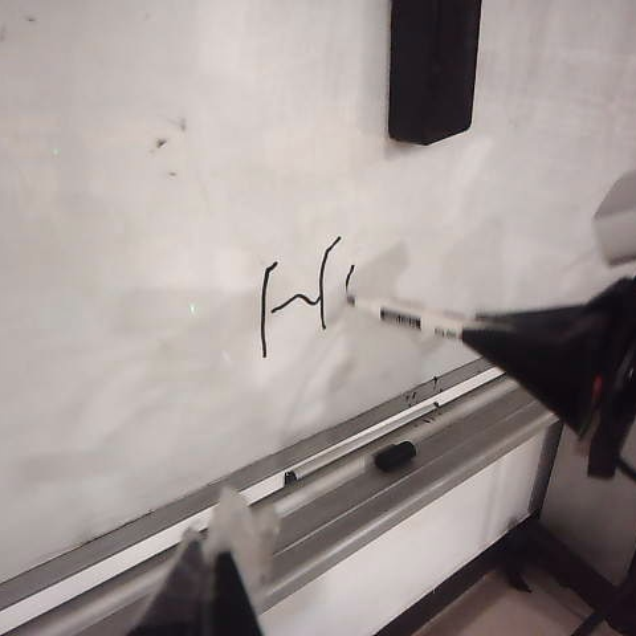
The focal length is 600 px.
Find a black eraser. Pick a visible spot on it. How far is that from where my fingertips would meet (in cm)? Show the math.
Where the fingertips would meet: at (208, 554), depth ~ 21.8 cm
Black eraser: at (433, 66), depth ~ 34.7 cm
Forward = object depth - fingertip depth = 34.7 - 21.8 = 12.9 cm
Right of the fingertips ~ 11.9 cm
Down from the fingertips ~ -23.1 cm
Straight-line distance = sqrt(forward**2 + right**2 + down**2) = sqrt(12.9**2 + 11.9**2 + (-23.1)**2) = 29.0 cm
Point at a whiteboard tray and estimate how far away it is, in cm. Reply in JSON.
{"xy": [451, 444], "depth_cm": 50.7}
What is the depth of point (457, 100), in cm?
36.8
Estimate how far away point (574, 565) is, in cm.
152.4
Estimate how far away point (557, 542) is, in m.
1.58
